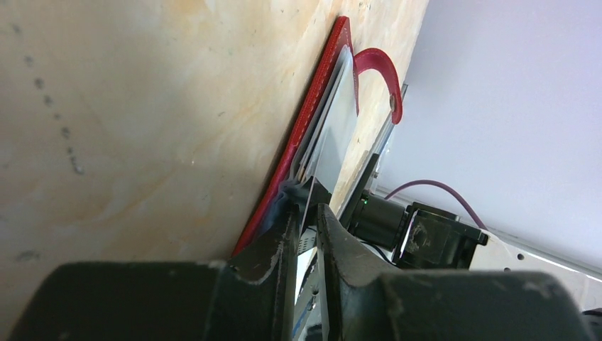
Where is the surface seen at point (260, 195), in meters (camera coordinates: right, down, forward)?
(-0.017, 0.009, 0.117)

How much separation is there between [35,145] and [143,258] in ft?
0.117

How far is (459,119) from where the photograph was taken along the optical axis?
60.2cm

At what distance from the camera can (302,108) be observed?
0.120 m

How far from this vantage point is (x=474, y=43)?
509 millimetres

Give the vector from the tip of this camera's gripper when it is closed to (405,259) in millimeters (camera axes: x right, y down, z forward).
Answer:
(117, 86, 213)

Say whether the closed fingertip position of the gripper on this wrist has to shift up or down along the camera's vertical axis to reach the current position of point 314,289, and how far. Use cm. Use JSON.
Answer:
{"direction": "down", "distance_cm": 11.2}

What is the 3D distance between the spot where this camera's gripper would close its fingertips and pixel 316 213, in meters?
0.006

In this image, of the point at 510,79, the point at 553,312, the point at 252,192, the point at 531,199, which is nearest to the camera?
the point at 553,312

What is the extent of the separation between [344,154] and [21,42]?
16.9 cm

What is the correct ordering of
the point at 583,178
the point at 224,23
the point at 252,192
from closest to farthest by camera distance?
the point at 224,23 → the point at 252,192 → the point at 583,178

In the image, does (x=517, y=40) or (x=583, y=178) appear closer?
(x=517, y=40)

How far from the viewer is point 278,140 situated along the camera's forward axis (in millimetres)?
114

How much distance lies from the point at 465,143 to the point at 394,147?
0.484ft

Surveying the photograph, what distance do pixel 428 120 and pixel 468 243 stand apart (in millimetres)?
350

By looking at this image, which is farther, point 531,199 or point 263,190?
point 531,199

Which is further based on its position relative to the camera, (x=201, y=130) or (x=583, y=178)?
(x=583, y=178)

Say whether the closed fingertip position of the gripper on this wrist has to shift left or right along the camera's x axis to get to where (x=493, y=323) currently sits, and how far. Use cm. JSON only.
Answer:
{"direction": "right", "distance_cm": 1.8}

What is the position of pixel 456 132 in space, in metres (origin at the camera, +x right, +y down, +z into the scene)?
(0.305, -0.077, 0.621)

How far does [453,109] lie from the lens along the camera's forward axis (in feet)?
1.949

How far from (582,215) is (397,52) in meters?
0.585

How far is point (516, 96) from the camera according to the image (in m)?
0.531

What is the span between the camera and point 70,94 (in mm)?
41

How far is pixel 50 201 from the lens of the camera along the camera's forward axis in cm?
4.4

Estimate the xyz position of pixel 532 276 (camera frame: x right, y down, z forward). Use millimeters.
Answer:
(24, 11, 32)

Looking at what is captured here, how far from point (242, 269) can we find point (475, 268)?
34.0cm

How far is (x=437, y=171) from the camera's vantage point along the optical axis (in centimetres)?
69.7
